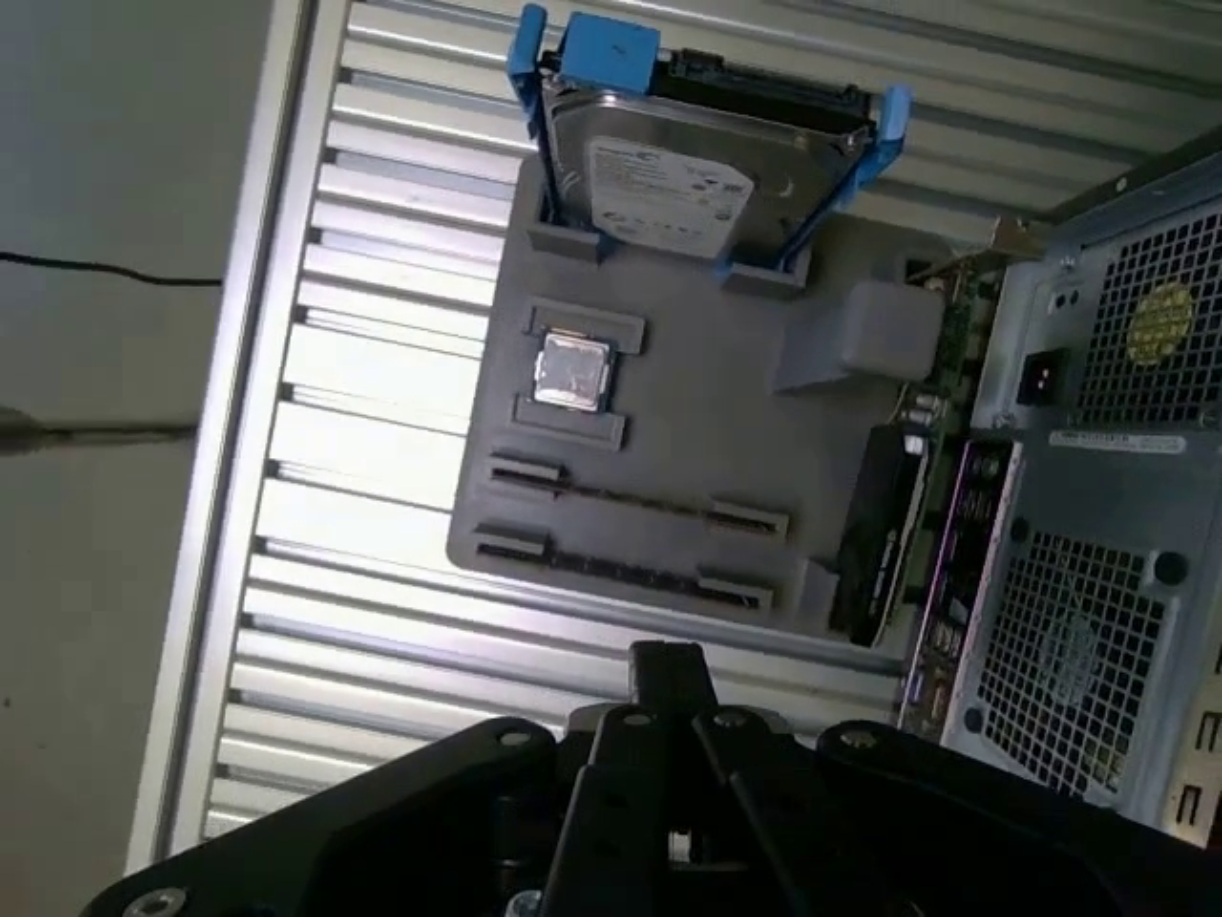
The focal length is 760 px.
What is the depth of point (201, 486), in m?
0.371
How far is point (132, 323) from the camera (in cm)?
115.8
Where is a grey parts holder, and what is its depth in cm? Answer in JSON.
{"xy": [694, 495], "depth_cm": 36.9}
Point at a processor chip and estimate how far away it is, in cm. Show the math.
Position in the image: (569, 363)
Opposite edges: (565, 408), (579, 334)
Size in the image = √((579 - 565)² + (408 - 334)²) = 75 px
Actual size ≈ 3.5 cm
Distance from the camera = focal length × actual size / size in the image = 760 × 3.5 / 75 = 35.5 cm
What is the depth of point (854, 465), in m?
0.368
